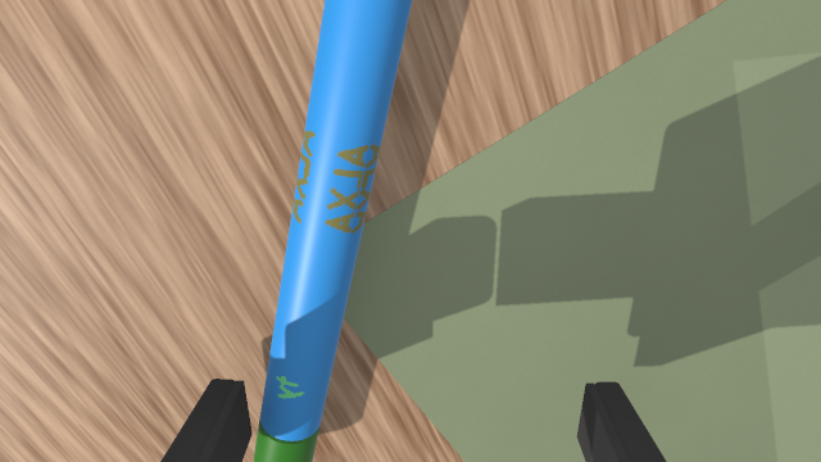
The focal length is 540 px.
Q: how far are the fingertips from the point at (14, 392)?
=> That's about 9.8 centimeters.
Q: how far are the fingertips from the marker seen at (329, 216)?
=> That's about 5.3 centimeters.
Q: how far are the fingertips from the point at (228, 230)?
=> That's about 5.9 centimeters.
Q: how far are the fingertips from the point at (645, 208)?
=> That's about 7.0 centimeters.
